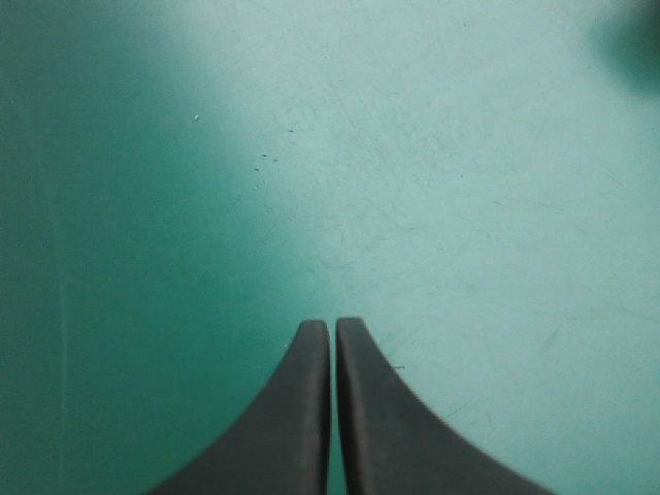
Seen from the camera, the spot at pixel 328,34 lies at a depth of 43.3 centimeters.
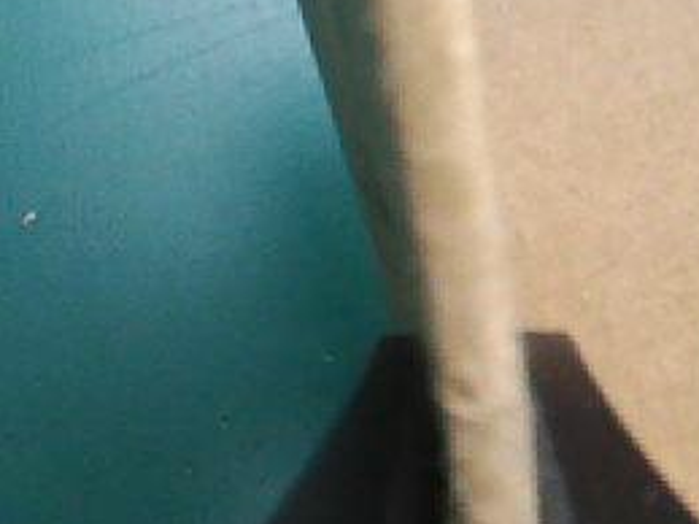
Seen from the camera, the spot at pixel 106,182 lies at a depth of 34.7 centimeters.
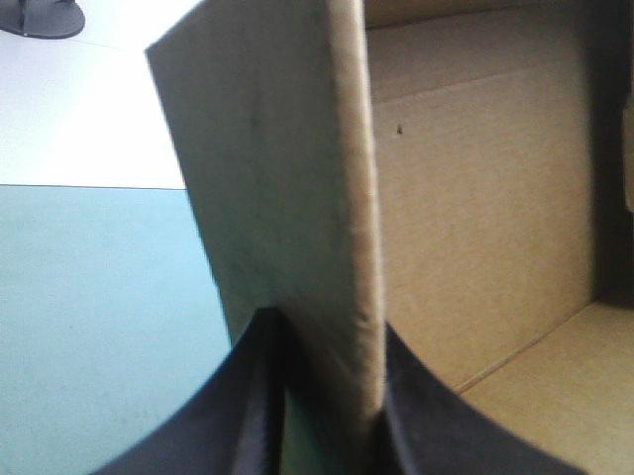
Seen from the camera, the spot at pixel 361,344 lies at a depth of 8.4 centimeters.
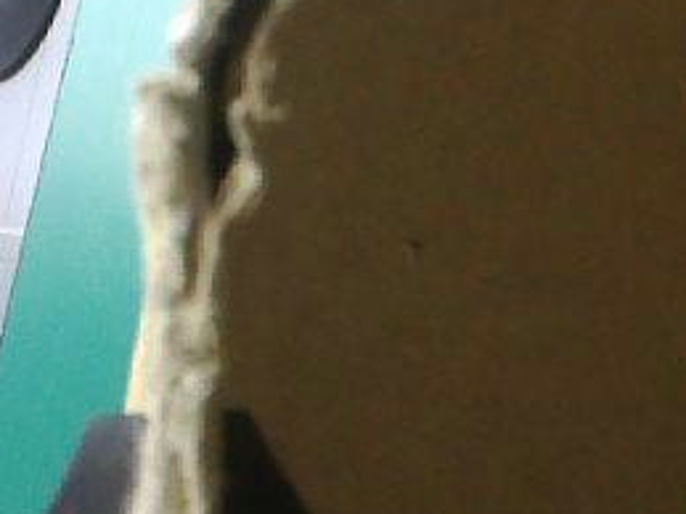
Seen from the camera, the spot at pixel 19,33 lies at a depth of 274.9 centimeters.
